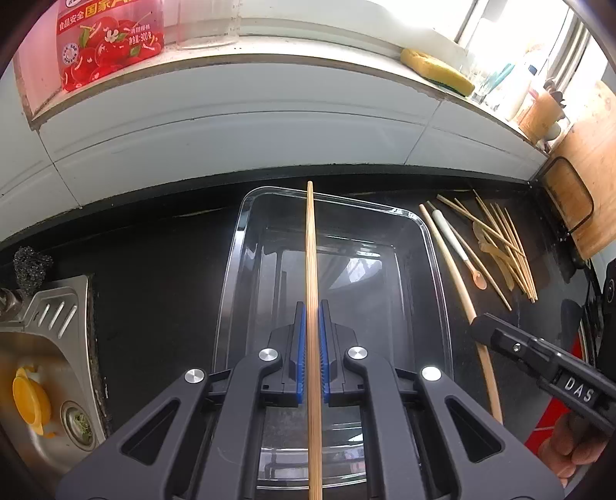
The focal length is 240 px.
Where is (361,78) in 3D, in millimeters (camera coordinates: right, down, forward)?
(51, -161, 177)

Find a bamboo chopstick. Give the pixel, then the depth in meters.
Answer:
[311, 245], 0.144 meters

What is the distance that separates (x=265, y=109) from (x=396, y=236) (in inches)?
7.94

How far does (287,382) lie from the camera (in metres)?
0.068

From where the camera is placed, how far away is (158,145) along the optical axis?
174 millimetres

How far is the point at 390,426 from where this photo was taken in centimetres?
4.4

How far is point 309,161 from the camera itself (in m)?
0.265

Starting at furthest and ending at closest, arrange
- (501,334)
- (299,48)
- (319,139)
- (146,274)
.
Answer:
1. (319,139)
2. (146,274)
3. (299,48)
4. (501,334)

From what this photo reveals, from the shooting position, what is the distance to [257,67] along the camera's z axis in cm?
14.5

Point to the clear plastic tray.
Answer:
(410, 256)

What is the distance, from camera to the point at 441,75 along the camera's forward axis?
193 mm

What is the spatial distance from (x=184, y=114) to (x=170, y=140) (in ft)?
0.102

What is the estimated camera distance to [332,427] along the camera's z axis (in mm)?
167

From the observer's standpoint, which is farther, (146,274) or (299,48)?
(146,274)

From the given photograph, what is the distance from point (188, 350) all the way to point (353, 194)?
27.1 cm

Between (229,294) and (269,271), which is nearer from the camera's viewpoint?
(229,294)

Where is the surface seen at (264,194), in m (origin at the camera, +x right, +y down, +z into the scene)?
(-0.043, -0.054, 0.227)

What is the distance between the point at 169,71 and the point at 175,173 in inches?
4.48

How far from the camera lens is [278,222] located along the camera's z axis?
0.254 m
